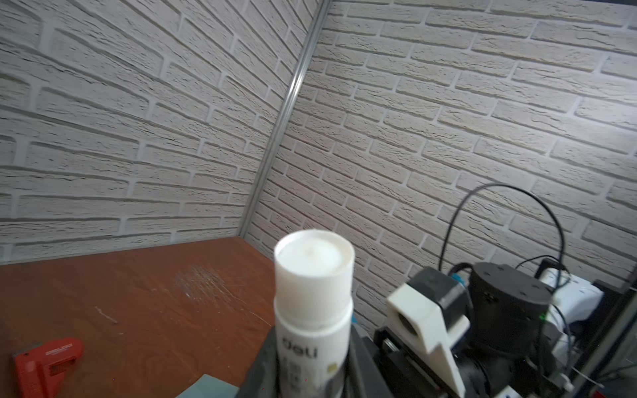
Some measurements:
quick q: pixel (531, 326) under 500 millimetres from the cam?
Yep.

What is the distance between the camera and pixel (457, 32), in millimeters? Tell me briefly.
Roughly 625 millimetres from the viewpoint.

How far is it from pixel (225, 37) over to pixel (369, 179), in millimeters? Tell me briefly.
approx 550 millimetres

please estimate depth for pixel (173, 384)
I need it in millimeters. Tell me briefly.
I'd estimate 342 millimetres.

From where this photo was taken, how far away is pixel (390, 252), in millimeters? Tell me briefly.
About 705 millimetres.

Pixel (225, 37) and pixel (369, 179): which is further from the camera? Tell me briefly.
Pixel (369, 179) is further.

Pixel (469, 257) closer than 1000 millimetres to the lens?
Yep.

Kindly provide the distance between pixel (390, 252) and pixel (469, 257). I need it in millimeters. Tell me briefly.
Approximately 206 millimetres.

